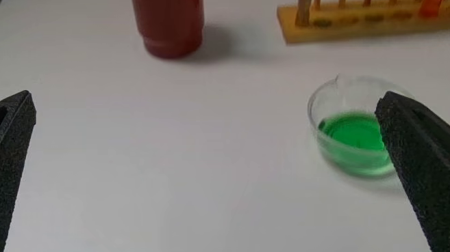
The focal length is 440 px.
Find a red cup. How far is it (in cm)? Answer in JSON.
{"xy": [169, 5], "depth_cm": 45.4}
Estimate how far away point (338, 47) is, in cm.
48.9
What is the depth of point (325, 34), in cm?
49.4
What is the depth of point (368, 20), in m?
0.51
